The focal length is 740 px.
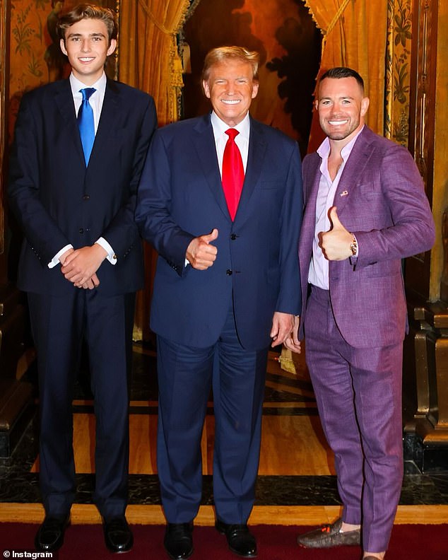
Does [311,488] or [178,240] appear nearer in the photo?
[178,240]

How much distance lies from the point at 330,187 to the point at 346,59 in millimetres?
2804

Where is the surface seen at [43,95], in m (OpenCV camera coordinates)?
(-0.63, -0.64, 2.59)

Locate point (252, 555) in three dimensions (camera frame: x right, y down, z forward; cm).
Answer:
(10, 98, 265)

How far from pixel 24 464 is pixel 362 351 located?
1807mm

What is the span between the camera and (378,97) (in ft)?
16.6

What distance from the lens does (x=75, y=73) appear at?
102 inches

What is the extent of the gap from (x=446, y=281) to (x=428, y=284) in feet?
0.31

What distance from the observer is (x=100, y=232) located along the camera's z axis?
8.50ft

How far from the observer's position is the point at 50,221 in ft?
8.30

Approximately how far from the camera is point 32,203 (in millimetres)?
2539

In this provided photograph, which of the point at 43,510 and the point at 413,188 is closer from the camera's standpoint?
the point at 413,188

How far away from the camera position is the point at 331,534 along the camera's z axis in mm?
2750

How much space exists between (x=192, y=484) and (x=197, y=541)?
263 mm

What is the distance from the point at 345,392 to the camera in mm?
2656

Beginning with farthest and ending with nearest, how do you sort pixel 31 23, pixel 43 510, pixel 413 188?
pixel 31 23
pixel 43 510
pixel 413 188

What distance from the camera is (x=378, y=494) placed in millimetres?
2490

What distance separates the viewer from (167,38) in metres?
5.59

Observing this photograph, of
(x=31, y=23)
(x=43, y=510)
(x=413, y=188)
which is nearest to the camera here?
(x=413, y=188)

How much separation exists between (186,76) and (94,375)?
3817 millimetres

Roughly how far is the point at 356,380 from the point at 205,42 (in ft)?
13.3

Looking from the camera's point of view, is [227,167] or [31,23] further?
[31,23]

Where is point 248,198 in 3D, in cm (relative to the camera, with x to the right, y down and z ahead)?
(8, -27, 250)
